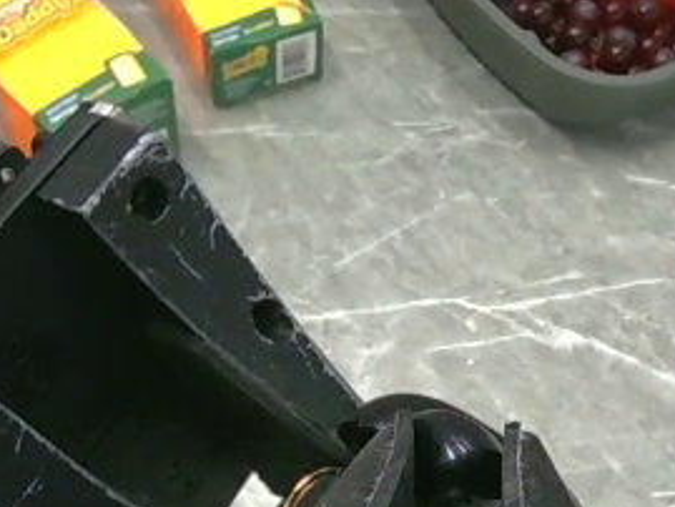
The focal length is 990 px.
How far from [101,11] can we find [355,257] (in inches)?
7.50

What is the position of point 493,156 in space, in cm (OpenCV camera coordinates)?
(9.8, -6.0, 61.7)

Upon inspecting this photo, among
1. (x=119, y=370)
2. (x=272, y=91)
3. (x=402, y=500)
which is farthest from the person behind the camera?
(x=272, y=91)

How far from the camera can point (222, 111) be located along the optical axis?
2.051 ft

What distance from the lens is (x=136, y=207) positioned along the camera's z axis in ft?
0.589

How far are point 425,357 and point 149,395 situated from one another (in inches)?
13.25

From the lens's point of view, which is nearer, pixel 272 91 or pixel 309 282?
pixel 309 282

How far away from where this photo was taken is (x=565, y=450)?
1.652 feet

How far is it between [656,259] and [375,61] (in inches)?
8.80

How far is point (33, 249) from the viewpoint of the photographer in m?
0.176

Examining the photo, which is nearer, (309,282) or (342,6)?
(309,282)

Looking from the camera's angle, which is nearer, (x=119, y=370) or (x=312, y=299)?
(x=119, y=370)

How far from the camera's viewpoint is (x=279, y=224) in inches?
22.79

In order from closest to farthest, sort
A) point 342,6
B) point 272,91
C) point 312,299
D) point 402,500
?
point 402,500 < point 312,299 < point 272,91 < point 342,6

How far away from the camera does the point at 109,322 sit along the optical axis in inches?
7.62

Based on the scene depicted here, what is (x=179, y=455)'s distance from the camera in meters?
0.221

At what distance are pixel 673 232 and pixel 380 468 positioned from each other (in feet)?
1.667

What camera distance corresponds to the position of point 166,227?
0.589ft

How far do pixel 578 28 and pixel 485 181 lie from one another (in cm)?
11.4

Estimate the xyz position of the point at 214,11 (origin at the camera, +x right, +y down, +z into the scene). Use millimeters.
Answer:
(-69, -140, 606)

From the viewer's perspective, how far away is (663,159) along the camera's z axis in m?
0.623

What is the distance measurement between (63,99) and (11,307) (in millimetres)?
378

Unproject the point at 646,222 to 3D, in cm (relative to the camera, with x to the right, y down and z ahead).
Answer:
(19.0, -2.0, 59.3)
